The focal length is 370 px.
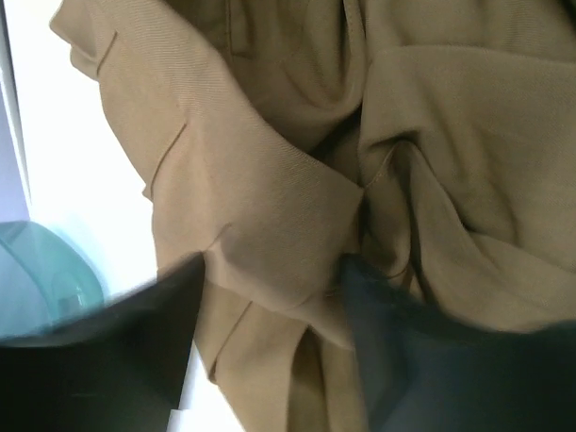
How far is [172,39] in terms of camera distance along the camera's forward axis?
0.118 m

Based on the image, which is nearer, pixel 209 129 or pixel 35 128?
pixel 209 129

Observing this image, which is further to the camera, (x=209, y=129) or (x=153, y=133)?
(x=153, y=133)

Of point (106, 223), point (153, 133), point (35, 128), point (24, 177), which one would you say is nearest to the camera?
point (153, 133)

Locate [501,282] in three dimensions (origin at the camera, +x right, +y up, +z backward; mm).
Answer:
(79, -25, -136)

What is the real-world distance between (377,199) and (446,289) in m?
0.045

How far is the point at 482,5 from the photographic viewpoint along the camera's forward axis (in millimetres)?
130

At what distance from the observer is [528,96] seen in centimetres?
12.4

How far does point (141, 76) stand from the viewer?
0.135 meters

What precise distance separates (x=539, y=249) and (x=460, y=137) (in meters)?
0.049

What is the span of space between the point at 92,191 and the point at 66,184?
76mm

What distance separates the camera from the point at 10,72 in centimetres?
53.2

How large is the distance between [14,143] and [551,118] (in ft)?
2.245

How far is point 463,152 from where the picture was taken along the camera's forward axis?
0.469 ft

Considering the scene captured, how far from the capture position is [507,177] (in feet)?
0.455

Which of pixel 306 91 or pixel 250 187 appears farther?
pixel 306 91

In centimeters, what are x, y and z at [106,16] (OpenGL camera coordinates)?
(-6.4, 7.1, -13.0)

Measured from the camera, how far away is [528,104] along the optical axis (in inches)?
4.91

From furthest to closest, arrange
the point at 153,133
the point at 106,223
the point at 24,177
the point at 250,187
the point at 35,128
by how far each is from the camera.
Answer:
the point at 24,177 > the point at 35,128 > the point at 106,223 > the point at 153,133 > the point at 250,187

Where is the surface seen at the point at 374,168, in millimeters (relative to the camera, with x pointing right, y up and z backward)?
(36, 20, -153)

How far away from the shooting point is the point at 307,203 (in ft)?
0.400

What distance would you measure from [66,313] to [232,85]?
1.364 feet

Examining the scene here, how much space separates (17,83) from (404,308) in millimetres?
611
